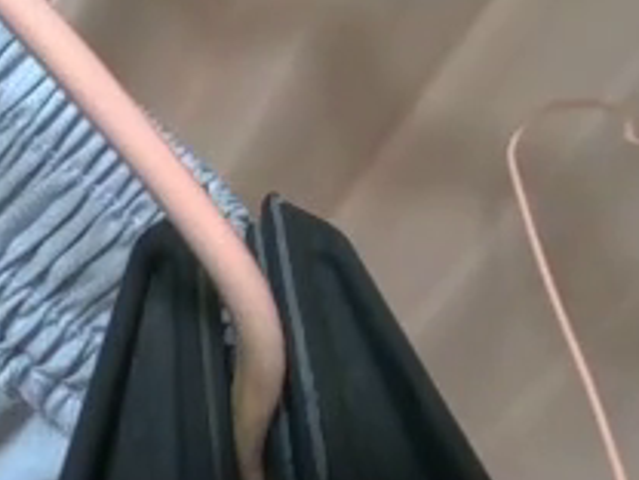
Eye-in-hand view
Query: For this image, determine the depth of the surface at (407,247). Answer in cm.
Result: Approx. 71.7 cm
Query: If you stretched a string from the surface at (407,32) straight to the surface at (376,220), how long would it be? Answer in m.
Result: Approx. 0.136 m
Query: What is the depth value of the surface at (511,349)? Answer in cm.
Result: Approx. 73.1 cm
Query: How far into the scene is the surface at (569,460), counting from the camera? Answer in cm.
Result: Approx. 75.8 cm
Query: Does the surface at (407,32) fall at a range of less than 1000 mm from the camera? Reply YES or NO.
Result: YES
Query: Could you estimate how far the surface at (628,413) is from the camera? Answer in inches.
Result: Approx. 28.6 in
